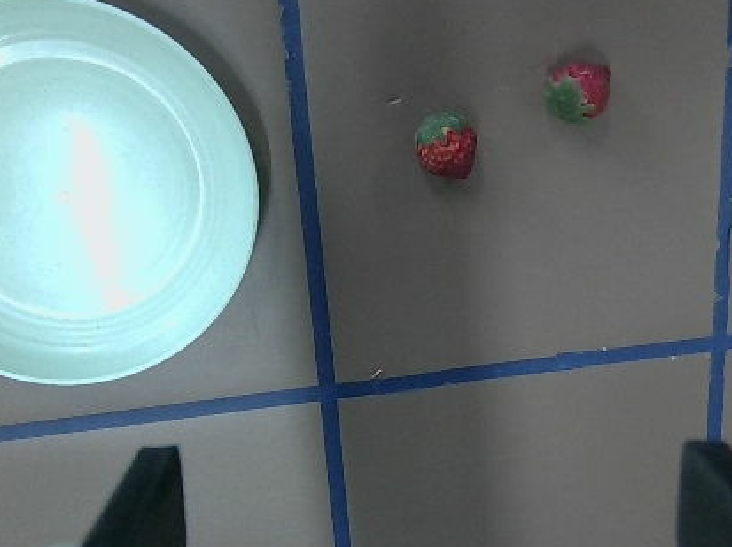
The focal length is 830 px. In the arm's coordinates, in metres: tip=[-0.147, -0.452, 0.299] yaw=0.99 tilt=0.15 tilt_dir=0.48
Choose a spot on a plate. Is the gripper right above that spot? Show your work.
Plate: at (50, 181)
Where the gripper would land: (332, 180)
Gap right in the picture: about -0.145 m
Gap up in the picture: about 0.005 m
Picture right, in the arm's axes = (cos(yaw), sin(yaw)) = (cos(0.99), sin(0.99)) = (0.549, 0.836)
Picture up, in the arm's axes = (-sin(yaw), cos(yaw)) = (-0.836, 0.549)
Move = gap right * picture right + gap up * picture up = -0.145 * (0.549, 0.836) + 0.005 * (-0.836, 0.549) = (-0.084, -0.118) m
Goal = tip + move = (-0.147, -0.452) + (-0.084, -0.118) = (-0.231, -0.570) m
Distance to move = sqrt((-0.084)^2 + (-0.118)^2) = 0.145 m
Lined up (within 0.02 m)? 0.145 >= 0.02, so no
